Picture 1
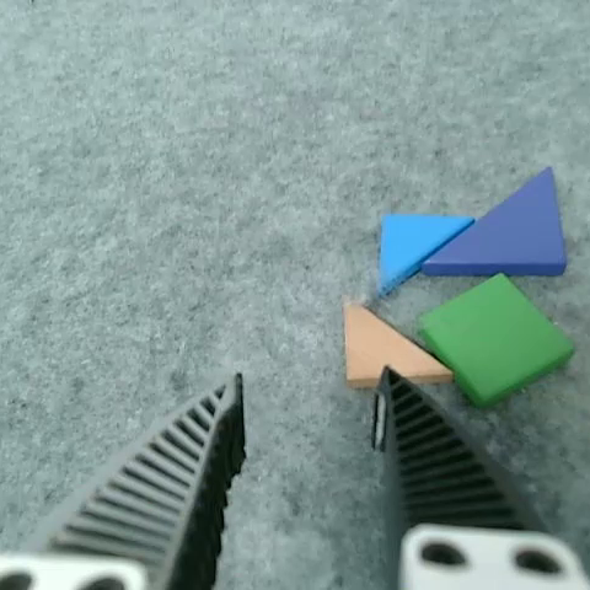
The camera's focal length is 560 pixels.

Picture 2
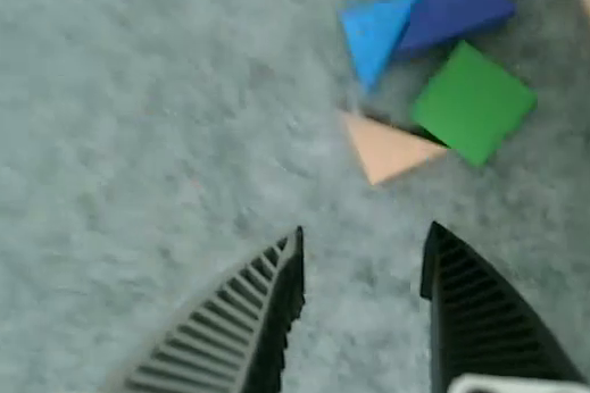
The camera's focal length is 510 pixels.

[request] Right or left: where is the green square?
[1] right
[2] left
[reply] [1] right
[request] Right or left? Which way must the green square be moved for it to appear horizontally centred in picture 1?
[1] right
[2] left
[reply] [2] left
